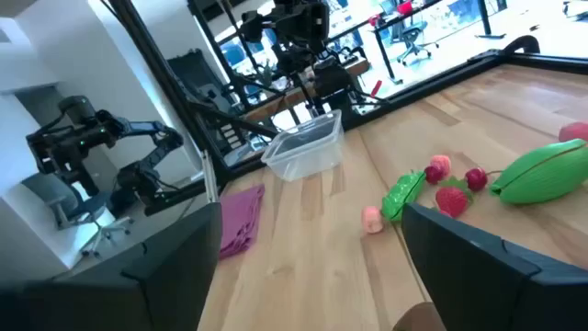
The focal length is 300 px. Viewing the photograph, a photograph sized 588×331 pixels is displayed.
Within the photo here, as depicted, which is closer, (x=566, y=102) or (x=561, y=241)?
(x=561, y=241)

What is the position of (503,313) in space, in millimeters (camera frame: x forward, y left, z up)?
(65, -46, -33)

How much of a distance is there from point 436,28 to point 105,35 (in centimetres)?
400.7

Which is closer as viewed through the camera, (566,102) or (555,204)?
(555,204)

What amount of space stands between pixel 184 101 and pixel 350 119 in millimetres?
414

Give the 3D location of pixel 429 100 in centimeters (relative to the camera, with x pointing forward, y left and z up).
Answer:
(67.6, -31.2, 14.3)

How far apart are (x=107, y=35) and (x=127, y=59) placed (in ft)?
1.019

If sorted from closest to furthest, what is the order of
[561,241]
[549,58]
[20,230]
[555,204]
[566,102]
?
[561,241] < [555,204] < [566,102] < [549,58] < [20,230]

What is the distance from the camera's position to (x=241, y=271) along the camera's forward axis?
42.6 cm

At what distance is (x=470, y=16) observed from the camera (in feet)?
12.091

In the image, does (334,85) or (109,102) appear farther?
(109,102)

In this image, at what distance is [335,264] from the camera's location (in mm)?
352

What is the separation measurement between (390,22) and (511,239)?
4134 mm

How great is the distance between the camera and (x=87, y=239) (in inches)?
133.65

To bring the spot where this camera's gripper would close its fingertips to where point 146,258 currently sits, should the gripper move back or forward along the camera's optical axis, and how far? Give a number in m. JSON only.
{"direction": "back", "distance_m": 0.045}

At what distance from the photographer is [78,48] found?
341.7cm

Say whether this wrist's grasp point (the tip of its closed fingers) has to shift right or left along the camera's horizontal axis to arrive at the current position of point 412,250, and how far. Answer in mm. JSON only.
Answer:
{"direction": "right", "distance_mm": 30}

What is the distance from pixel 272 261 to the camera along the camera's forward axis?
16.26 inches

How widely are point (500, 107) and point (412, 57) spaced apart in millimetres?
3849

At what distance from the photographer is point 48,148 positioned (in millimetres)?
606

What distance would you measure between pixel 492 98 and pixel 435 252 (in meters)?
0.571

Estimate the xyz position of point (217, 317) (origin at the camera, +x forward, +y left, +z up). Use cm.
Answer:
(36.3, 9.2, -18.9)

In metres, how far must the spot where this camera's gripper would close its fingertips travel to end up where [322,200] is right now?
0.394

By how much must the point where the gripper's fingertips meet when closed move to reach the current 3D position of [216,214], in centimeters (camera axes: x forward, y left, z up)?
(-1.3, 3.5, 0.2)

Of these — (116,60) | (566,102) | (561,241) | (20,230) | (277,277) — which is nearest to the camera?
(561,241)

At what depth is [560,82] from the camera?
479 mm

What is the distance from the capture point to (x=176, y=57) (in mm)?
3684
